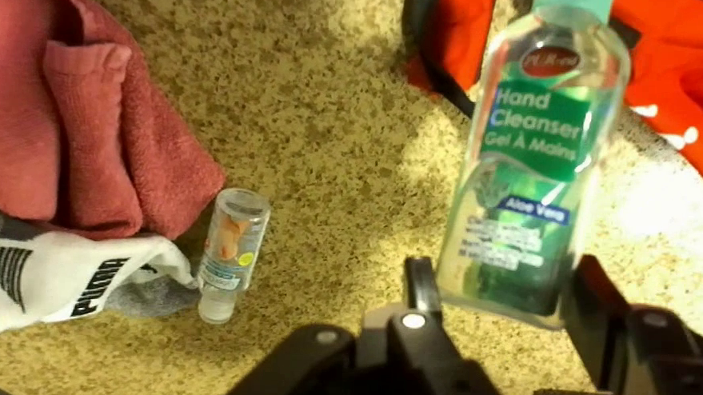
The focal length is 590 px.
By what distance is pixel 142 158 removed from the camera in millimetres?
353

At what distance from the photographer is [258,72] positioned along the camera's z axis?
0.36m

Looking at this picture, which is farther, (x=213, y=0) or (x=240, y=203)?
(x=240, y=203)

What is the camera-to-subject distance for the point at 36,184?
32.0cm

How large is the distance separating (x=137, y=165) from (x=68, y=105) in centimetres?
5.3

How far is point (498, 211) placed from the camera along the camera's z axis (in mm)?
149

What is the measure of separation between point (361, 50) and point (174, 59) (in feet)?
0.36

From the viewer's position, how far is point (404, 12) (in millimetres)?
347

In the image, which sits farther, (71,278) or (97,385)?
(97,385)

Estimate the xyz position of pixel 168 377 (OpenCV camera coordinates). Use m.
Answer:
(-0.147, 0.146, 0.478)

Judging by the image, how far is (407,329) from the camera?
12.0 centimetres

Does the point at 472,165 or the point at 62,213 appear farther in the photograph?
the point at 62,213

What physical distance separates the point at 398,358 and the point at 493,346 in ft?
1.28

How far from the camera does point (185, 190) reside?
373mm

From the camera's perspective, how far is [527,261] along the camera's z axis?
0.15 m

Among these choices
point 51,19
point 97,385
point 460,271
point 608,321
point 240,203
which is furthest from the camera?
point 97,385

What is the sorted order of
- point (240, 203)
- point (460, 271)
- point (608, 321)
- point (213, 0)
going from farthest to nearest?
point (240, 203), point (213, 0), point (460, 271), point (608, 321)

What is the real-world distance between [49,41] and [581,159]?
0.26 m

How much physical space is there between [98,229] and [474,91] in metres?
0.24

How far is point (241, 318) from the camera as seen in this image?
451 mm

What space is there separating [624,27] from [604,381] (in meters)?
0.19

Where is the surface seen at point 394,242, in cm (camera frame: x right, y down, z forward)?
(3.2, 3.3, 42.2)

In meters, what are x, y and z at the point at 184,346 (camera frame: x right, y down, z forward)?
(-0.130, 0.117, 0.463)
